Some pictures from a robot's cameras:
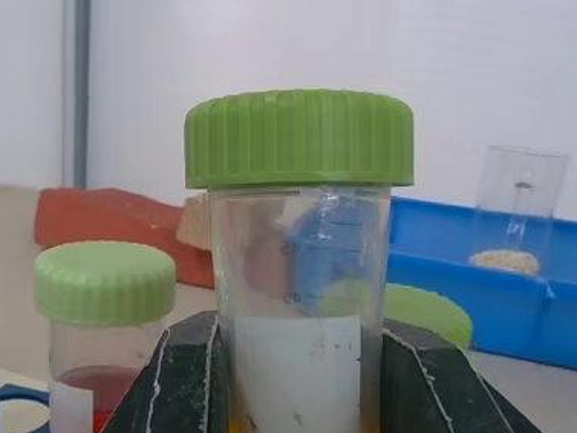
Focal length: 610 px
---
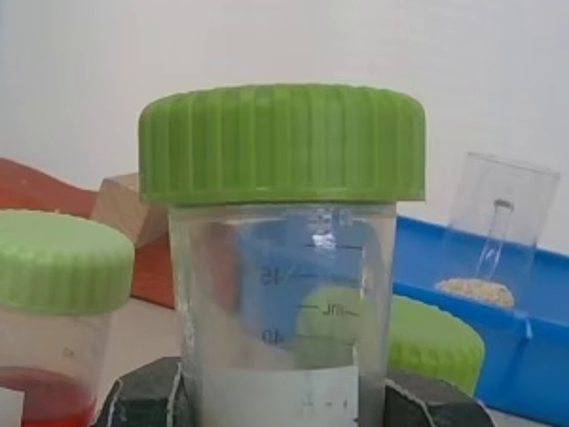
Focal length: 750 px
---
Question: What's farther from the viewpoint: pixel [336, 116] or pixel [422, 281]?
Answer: Pixel [422, 281] is further away.

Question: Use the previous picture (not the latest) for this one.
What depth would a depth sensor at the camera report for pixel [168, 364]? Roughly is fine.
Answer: 3 inches, roughly.

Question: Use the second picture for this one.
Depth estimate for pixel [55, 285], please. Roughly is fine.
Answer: Its depth is about 5 inches.

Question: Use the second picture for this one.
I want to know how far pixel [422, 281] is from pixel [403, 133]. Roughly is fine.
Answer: approx 21 inches

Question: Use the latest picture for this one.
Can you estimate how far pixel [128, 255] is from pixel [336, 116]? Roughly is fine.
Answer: I get 3 inches.

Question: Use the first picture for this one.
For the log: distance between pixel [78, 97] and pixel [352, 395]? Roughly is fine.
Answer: ~37 inches

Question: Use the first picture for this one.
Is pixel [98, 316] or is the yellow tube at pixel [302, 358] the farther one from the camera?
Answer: Probably pixel [98, 316].

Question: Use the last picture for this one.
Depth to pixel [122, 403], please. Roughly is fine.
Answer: Pixel [122, 403] sits about 3 inches away.

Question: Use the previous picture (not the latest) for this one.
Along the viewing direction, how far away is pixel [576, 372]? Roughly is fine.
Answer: 15 inches or so.

